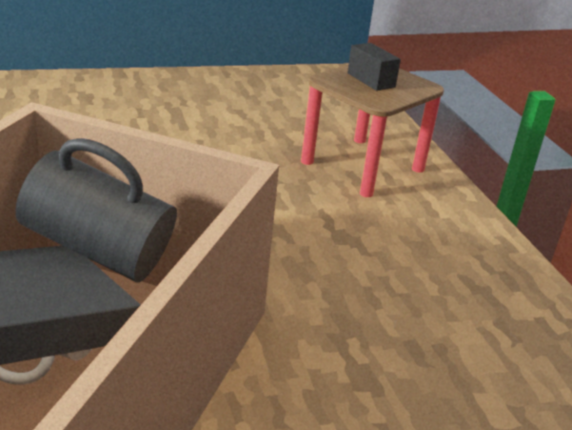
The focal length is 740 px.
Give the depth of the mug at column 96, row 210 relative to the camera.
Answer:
I'd say 58.2 cm.
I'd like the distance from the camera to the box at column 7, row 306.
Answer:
Roughly 49.5 cm.
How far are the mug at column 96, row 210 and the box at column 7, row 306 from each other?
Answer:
Best guess: 11.5 cm.
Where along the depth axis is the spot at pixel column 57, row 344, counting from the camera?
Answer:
I'd say 49.3 cm.
